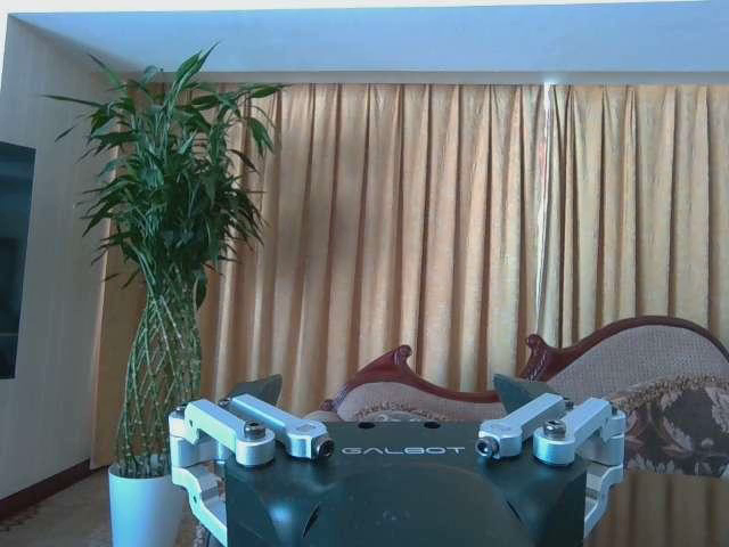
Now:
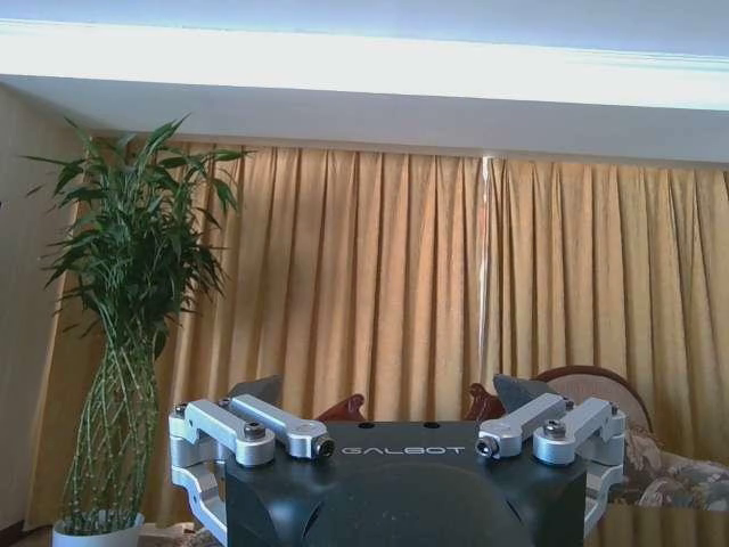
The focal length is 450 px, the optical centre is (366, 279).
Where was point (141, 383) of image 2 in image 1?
[184, 332]
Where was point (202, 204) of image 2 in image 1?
[238, 147]
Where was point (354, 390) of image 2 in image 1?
[401, 341]
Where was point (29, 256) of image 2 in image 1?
[72, 207]
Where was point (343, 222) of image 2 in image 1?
[387, 163]
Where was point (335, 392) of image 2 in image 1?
[381, 343]
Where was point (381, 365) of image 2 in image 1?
[429, 315]
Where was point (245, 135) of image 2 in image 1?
[280, 69]
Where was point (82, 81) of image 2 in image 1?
[106, 14]
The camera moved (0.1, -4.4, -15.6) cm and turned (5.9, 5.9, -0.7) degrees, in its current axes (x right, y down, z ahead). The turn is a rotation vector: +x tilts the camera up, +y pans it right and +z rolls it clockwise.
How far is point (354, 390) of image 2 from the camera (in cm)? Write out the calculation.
Match in image 1: (401, 341)
Lens distortion: small
Corrected for the turn = (401, 341) rotated by (-5.9, -5.9, 0.7) degrees = (354, 389)
Disparity in y = 389 - 390 = -1 px, too small to triangulate
Depth by eye ~ 262.2 cm
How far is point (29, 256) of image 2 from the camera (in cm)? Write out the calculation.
Match in image 1: (72, 207)
Lens distortion: small
Corrected for the turn = (72, 207) rotated by (-5.9, -5.9, 0.7) degrees = (6, 246)
Disparity in x = 6 - 29 = -23 px
Pixels from centre = 6 - 366 = -360 px
Depth = (focal length * move right - pixels from centre * move ahead) / disparity = (450 * 0.1 - (-360) * (-15.6)) / (-23) = (45 - 5616) / (-23) = -5571 / (-23) = 242.2 cm
